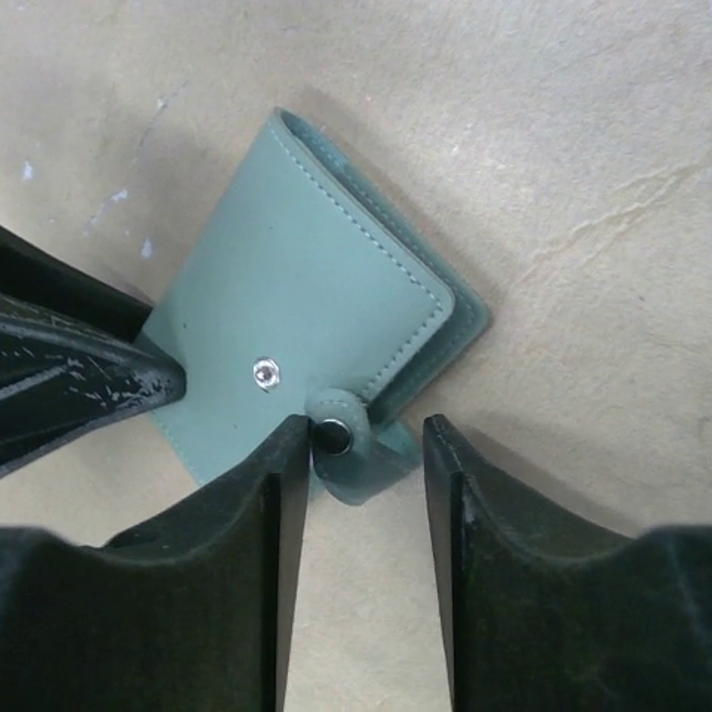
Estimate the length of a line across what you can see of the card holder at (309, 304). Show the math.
Real size: about 7.7 cm
Edges: (187, 263), (413, 398)
Size in pixels = sqrt((413 - 187)^2 + (398 - 263)^2) = 263 px
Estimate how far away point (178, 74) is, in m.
0.182
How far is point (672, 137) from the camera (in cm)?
12.1
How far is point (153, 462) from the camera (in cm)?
22.5
